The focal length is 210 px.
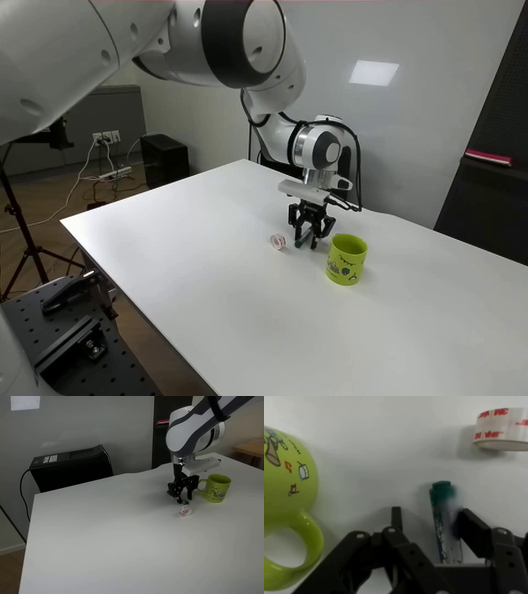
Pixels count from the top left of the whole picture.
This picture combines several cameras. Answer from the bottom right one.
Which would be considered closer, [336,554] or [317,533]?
[336,554]

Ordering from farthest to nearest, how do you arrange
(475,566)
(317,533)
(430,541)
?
(430,541)
(317,533)
(475,566)

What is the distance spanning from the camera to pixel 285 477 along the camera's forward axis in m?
0.126

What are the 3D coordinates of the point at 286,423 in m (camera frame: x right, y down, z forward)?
(-0.090, -0.059, 0.169)

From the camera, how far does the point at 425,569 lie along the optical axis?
3.34 inches

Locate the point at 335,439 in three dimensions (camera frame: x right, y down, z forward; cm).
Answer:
(-5.0, -4.5, 16.9)

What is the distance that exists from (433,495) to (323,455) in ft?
0.313

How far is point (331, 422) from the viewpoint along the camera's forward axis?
167 mm

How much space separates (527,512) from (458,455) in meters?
0.073

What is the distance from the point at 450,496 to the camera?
150mm

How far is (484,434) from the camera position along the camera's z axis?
13.2 cm

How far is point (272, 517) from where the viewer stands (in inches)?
4.75

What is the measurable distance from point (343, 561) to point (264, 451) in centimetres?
7.5

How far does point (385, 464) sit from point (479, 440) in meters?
0.072

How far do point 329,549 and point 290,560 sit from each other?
38 mm

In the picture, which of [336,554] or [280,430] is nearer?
[336,554]

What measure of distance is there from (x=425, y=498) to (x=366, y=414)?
0.271ft

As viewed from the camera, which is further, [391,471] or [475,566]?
[391,471]

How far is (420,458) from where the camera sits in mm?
167

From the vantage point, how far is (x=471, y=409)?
0.160m

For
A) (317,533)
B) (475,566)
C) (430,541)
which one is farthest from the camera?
(430,541)

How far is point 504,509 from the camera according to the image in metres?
0.169

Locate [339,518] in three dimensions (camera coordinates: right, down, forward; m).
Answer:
(-0.048, 0.020, 0.177)
